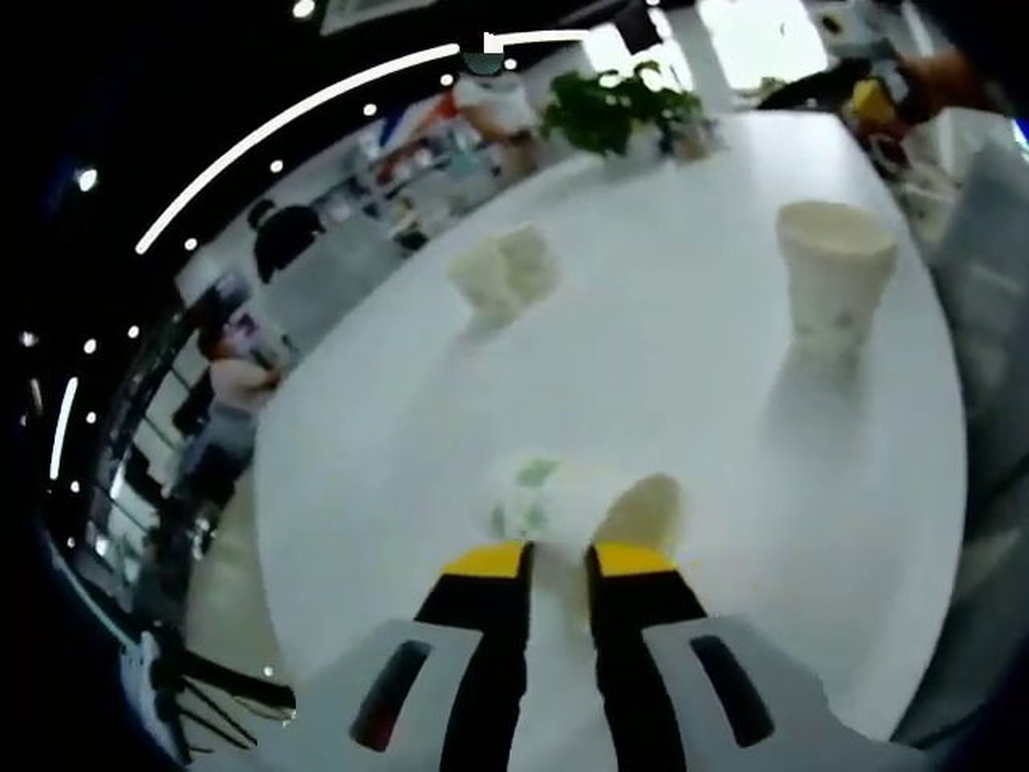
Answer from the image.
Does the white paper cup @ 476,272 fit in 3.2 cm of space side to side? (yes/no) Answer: no
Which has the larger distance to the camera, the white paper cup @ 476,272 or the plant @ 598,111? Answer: plant
